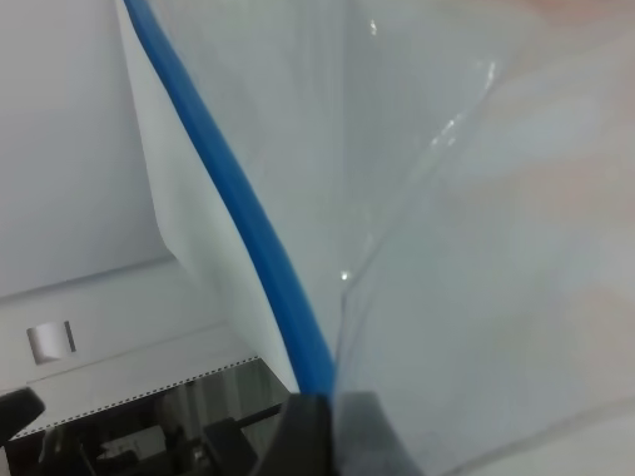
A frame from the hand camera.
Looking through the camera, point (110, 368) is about 106.3 centimeters away.
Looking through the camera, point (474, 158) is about 30.8 centimeters away.
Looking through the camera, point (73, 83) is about 71.8 centimeters away.
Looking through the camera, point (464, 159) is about 31.3 centimeters away.
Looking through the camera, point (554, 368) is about 28.4 centimeters away.
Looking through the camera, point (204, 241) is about 63.4 centimeters away.
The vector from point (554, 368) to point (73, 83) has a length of 57.3 centimeters.
